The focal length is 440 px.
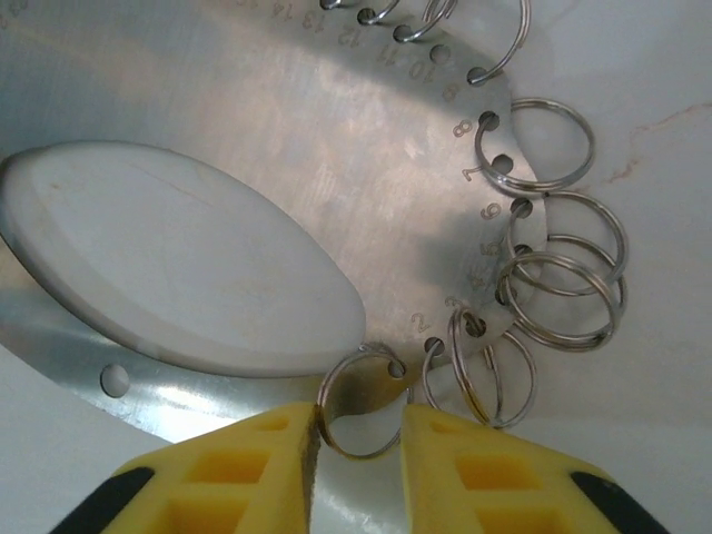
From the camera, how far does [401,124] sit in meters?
0.100

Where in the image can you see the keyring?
[481,149]

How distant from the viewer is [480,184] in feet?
0.317

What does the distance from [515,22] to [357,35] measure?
3.5 cm

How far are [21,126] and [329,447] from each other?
127 millimetres

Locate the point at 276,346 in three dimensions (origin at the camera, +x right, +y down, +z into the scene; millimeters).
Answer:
(-19, 20, 109)

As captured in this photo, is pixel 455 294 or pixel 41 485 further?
pixel 41 485

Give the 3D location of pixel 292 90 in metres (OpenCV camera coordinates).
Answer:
(-0.015, -0.043, 0.107)

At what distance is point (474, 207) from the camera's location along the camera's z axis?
0.097 meters

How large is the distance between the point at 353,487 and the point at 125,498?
0.060m

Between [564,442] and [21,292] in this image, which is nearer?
[564,442]

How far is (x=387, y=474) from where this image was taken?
10.2cm

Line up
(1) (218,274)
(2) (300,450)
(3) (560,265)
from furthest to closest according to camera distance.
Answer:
(1) (218,274), (3) (560,265), (2) (300,450)

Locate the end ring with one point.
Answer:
[358, 414]

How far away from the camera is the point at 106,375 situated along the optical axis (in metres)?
0.122

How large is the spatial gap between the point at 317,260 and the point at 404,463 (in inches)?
1.93

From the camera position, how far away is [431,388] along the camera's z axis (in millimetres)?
100

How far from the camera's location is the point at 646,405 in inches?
3.51

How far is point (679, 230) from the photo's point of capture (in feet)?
0.287
